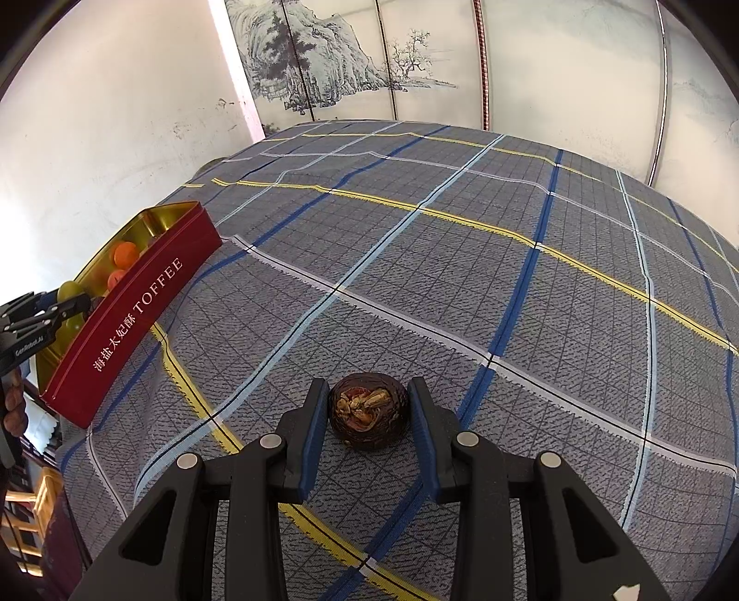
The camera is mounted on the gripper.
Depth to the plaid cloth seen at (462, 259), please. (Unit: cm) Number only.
18.1
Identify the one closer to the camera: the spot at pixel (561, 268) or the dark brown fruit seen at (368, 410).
dark brown fruit seen at (368, 410)
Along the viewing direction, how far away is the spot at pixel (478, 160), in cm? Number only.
29.2
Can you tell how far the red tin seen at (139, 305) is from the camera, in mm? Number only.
178
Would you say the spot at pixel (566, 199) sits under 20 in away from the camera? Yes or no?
yes
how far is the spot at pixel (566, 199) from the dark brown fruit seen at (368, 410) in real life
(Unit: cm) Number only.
28.0
